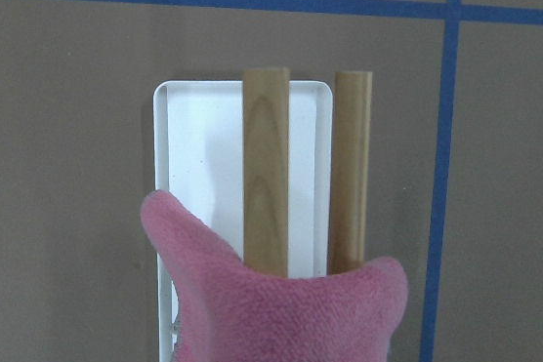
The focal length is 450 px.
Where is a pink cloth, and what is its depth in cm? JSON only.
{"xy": [255, 328], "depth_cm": 13.6}
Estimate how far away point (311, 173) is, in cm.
28.4
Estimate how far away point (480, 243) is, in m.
0.311
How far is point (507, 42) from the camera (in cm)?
29.5
